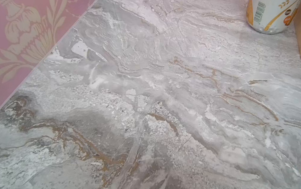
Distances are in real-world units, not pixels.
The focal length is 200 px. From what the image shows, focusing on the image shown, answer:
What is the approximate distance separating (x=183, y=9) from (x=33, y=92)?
0.791 ft

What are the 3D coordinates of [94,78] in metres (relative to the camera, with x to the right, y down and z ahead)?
(-0.066, -0.018, 0.252)

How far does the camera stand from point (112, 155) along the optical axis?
189 millimetres

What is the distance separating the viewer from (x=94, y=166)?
7.30 inches

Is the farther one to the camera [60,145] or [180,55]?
[180,55]

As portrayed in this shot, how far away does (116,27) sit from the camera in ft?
1.031

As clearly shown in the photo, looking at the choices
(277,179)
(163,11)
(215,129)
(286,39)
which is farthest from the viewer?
(163,11)

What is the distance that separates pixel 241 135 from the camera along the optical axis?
18.0 centimetres

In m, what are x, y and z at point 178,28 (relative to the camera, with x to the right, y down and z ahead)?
(0.044, -0.094, 0.294)

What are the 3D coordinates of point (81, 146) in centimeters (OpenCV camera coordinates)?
(-6.4, 4.7, 19.9)

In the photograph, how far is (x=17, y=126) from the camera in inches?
8.85

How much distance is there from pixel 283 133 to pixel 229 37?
147mm

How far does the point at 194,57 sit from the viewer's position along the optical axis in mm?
253

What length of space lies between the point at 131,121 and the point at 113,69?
7.9 cm

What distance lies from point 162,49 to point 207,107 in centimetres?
10.8

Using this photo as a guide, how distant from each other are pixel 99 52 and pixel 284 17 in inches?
9.87

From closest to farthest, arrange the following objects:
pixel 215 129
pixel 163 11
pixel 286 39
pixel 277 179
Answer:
1. pixel 277 179
2. pixel 215 129
3. pixel 286 39
4. pixel 163 11

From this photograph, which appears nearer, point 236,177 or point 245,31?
point 236,177

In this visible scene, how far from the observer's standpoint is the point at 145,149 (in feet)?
0.615

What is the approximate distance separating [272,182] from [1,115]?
0.908ft

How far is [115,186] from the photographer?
0.172m

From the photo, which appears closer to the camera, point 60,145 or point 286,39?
point 60,145

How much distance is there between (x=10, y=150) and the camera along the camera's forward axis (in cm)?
20.9
